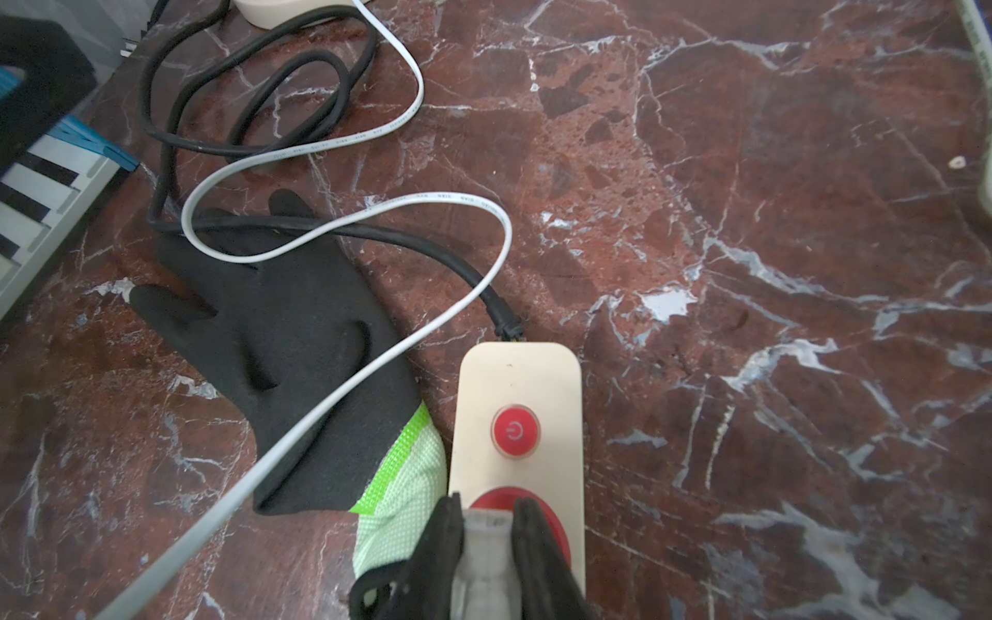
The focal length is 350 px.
Prompt: how far should the hand go to the side and up or down to be in front of the power strip at pixel <518, 376>
Response: 0.012 meters to the right, 0.011 meters up.

Prompt: how far should the hand go to the side and up or down to be in front of the black glove at pixel <279, 322>
A: 0.109 meters to the left, 0.002 meters up
B: 0.109 meters to the right, 0.002 meters up
Response: A

Prompt: How far must I push the gripper forward so the fingertips line up with the red power button at pixel <515, 431>?
A: 0.011 meters
B: 0.029 meters
C: 0.018 meters
Response: B

Prompt: Are the gripper fingertips closer than 0.032 meters to the whitish plug at pixel <483, 559>?
A: Yes
B: No
Response: A

Prompt: Distance the end effector must still advance to draw even with the black glove at pixel <279, 322>?
A: 0.048 meters
B: 0.023 meters
C: 0.205 meters
D: 0.099 meters
Response: D

Prompt: What distance along the pointing axis separates the jaws from the power strip at pixel <518, 376>?
A: 0.027 meters
B: 0.043 meters
C: 0.108 meters
D: 0.068 meters
Response: B

